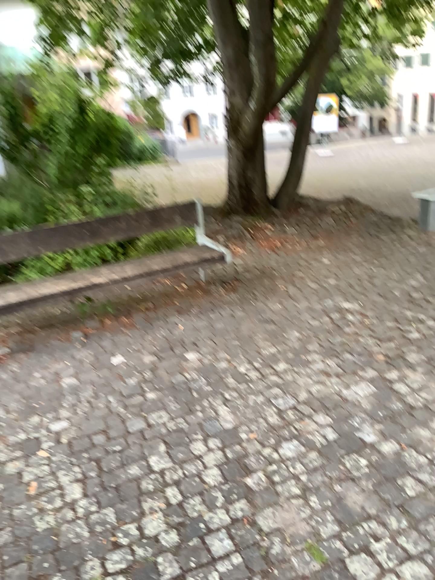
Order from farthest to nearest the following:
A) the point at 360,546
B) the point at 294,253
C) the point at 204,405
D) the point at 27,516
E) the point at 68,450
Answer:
the point at 294,253
the point at 204,405
the point at 68,450
the point at 27,516
the point at 360,546

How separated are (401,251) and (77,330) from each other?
3147 millimetres

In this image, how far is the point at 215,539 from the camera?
1.73 meters

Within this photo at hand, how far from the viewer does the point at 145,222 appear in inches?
157

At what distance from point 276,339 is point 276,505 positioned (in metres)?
1.40

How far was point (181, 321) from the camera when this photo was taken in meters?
3.55

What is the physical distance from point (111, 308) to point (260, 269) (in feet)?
4.73

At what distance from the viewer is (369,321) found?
3297 mm

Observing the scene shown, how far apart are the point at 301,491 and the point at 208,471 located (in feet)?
1.31

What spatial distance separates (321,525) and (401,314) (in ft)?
6.44

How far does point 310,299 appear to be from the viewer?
3771mm

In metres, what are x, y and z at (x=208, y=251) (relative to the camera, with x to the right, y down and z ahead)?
(-0.08, -0.30, 3.92)

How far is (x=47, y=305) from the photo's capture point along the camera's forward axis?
157 inches

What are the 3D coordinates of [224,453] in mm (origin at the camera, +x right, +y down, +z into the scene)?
(26, 737, 2158)

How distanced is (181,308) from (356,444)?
77.5 inches

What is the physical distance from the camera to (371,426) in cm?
225

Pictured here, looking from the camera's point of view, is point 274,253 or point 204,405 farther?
point 274,253

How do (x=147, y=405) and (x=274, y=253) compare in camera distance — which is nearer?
(x=147, y=405)

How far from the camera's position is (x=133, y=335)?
11.1 feet

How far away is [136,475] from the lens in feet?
6.77

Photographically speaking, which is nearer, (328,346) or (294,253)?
(328,346)

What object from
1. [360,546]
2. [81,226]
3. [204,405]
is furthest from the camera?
[81,226]

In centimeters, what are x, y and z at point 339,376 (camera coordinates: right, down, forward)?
(67, 49, 267)
